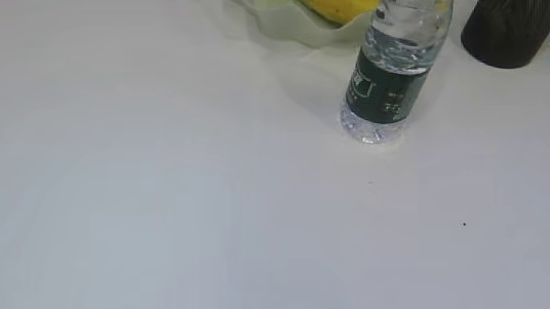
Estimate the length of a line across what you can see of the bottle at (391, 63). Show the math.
Real span ≈ 5.5 cm
Endpoints: (360, 52), (426, 76)
Apparent span = √((426 − 360)² + (76 − 52)²) = 70 px
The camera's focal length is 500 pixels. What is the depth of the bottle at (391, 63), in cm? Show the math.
Distance from the camera = focal length × real span / apparent span = 500 × 5.5 / 70 = 39.3 cm
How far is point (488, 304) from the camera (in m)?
0.39
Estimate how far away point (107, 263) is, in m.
0.39
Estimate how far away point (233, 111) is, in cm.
48.7
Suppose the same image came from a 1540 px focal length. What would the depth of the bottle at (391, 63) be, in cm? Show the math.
Distance from the camera = focal length × real span / apparent span = 1540 × 5.5 / 70 = 121.0 cm
